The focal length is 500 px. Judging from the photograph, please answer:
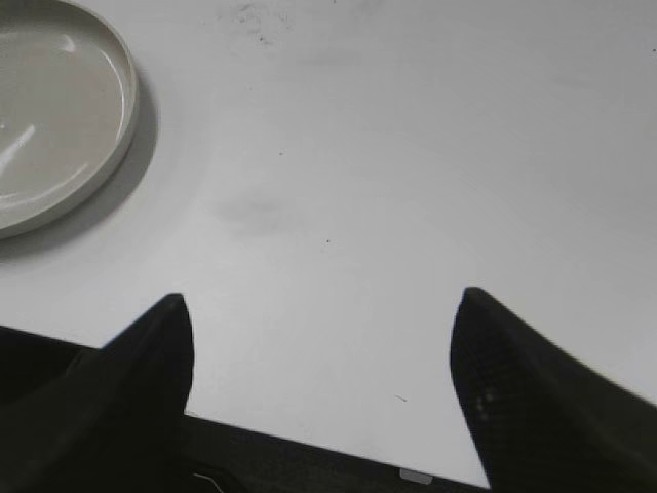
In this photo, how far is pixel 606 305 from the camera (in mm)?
327

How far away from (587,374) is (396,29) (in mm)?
394

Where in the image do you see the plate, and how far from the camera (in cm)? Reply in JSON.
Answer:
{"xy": [114, 123], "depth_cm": 38.0}

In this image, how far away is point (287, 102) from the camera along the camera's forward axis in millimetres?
396

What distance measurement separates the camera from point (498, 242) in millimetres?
345

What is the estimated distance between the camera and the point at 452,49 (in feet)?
1.371

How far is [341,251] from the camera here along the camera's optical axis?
342 mm

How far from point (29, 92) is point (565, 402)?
0.433m

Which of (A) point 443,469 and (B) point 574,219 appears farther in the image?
(B) point 574,219

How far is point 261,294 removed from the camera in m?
0.330

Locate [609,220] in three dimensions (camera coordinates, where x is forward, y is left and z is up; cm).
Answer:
(35.2, -19.3, 0.5)

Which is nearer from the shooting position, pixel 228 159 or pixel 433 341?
pixel 433 341

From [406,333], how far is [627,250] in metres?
0.163

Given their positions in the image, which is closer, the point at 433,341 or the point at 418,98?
the point at 433,341

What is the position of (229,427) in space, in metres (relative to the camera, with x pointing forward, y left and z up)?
(0.296, 0.059, -0.117)

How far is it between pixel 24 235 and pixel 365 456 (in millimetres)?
269

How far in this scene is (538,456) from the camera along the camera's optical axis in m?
0.082

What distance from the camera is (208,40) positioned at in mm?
423
